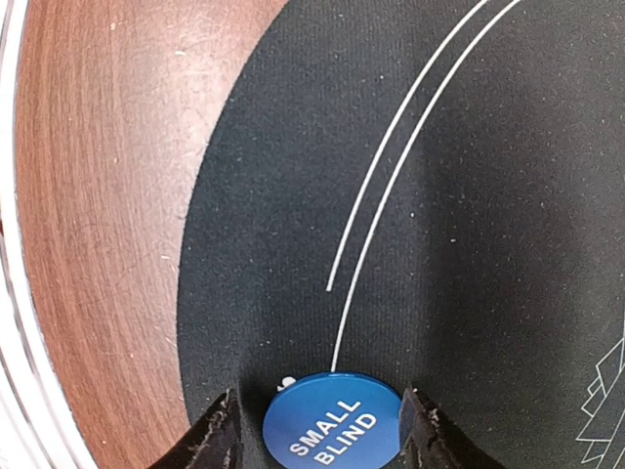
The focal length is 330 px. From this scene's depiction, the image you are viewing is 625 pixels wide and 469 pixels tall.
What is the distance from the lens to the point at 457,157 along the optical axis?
3.40 inches

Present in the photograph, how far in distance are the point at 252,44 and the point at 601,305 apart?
0.493ft

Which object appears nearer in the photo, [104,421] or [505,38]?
[505,38]

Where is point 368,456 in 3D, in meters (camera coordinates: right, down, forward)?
(0.018, 0.078, 0.096)

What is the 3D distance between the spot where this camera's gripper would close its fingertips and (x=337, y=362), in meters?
0.016

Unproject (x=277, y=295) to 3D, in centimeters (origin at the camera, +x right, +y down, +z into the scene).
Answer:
(-1.1, 1.8, 9.4)

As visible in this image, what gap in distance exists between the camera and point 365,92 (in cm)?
8.5

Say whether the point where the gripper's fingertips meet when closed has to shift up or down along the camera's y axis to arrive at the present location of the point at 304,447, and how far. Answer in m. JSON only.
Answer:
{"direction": "down", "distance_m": 0.019}

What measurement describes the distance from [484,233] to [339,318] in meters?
0.050

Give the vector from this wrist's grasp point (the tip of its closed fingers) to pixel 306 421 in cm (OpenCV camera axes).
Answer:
(-0.5, 0.7, 0.3)

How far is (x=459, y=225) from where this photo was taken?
89 millimetres

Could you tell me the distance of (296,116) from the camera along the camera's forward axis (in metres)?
0.087

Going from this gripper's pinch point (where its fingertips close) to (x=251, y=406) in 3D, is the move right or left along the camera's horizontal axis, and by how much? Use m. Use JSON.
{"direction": "left", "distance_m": 0.024}

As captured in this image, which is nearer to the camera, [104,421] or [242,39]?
[242,39]

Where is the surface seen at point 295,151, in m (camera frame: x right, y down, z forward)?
(-0.006, -0.022, 0.088)

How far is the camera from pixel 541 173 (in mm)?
86

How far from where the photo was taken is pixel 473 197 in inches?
3.45

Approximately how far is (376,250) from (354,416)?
0.054 m

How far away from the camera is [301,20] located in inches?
3.26

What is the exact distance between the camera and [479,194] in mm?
88

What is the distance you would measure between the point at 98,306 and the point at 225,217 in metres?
0.062

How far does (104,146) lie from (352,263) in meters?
0.089

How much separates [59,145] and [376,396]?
14.0 cm

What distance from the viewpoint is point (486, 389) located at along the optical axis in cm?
9.6
